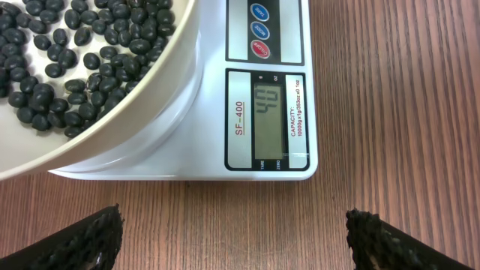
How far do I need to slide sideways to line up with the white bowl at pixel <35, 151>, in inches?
Best guess: 4.3 in to the left.
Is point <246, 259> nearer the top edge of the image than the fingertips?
No.
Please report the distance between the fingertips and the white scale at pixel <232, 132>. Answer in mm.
That's about 72 mm.
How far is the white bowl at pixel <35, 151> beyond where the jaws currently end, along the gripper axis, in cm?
About 4.1 cm along the axis.
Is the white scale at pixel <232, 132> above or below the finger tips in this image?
In the image, the white scale at pixel <232, 132> is above the finger tips.
